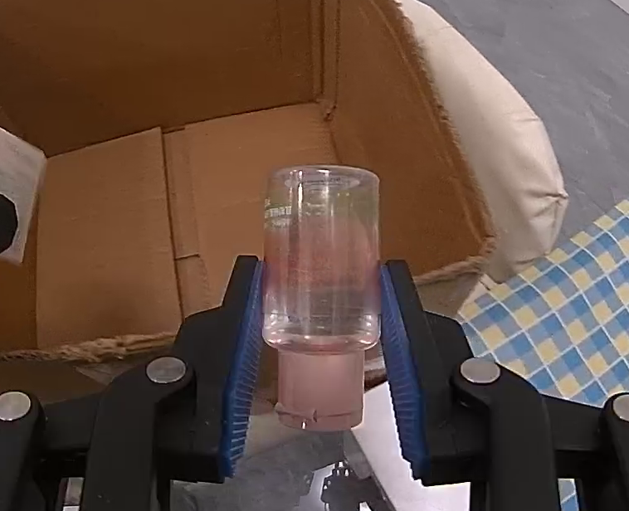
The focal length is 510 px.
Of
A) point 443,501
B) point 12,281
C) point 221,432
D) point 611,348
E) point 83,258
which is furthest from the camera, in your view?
point 83,258

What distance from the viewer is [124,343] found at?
0.152 metres

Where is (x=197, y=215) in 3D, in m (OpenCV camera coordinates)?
(-0.095, -0.031, 0.409)

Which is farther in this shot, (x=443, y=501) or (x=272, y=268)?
(x=443, y=501)

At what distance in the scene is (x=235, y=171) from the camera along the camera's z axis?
0.427 metres

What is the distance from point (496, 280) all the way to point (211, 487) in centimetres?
54.0

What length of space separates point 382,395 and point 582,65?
105.1cm

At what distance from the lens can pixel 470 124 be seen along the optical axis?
334 millimetres

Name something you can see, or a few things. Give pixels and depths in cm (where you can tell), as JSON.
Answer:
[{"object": "open cardboard box", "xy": [146, 51], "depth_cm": 35.9}, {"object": "clear bottle", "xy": [322, 250]}]

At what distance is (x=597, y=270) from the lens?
1.087ft

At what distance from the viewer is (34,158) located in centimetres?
15.6

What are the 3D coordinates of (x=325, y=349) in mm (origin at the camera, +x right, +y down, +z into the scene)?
(2, 20, 109)

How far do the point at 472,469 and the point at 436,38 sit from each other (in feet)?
1.123

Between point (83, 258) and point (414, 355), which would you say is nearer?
point (414, 355)

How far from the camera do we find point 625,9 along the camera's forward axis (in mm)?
1096

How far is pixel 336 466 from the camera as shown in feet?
2.298

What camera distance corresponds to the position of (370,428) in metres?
0.303

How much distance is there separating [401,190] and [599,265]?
16.8 cm
